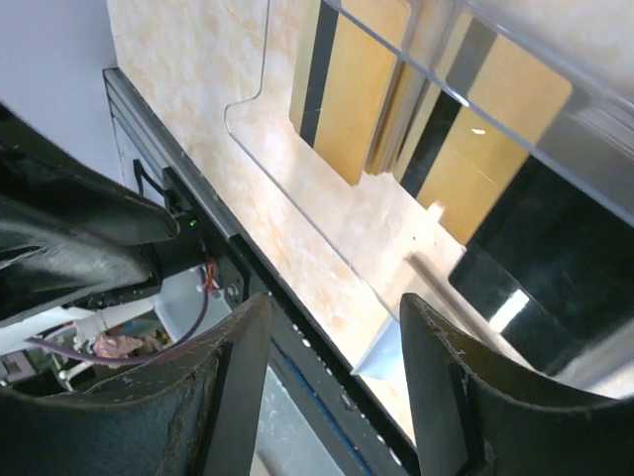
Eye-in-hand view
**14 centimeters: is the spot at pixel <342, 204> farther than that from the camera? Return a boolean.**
true

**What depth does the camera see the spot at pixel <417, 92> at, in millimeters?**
It's roughly 188 millimeters from the lens.

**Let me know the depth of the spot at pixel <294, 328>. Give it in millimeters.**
Depth: 418 millimeters.

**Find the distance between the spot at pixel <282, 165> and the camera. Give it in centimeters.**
Looks like 32.6 centimeters.

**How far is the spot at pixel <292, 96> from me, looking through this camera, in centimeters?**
Maybe 23.1 centimeters.

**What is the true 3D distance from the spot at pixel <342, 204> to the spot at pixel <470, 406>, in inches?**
About 8.6 inches apart.

